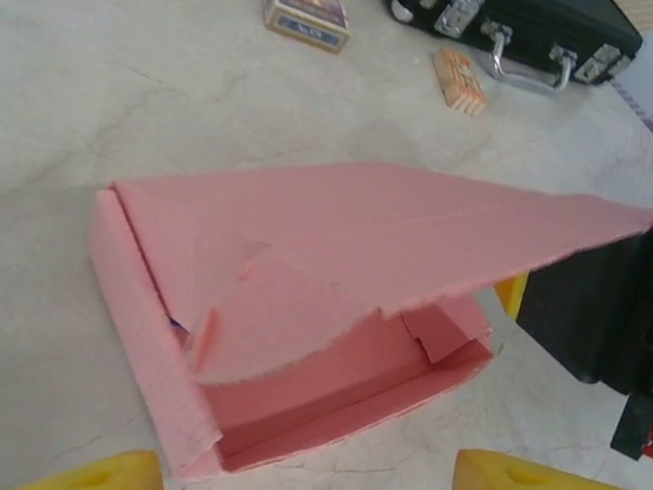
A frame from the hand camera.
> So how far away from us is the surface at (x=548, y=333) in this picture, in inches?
Approximately 8.2 inches
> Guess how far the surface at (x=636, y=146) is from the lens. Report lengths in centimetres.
Approximately 60.6 centimetres
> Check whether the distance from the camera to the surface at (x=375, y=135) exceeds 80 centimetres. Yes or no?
No
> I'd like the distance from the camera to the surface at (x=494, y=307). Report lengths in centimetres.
Approximately 33.4 centimetres
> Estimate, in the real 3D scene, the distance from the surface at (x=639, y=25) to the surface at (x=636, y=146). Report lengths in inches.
Approximately 8.0 inches
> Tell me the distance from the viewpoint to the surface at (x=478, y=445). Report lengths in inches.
Approximately 10.5 inches
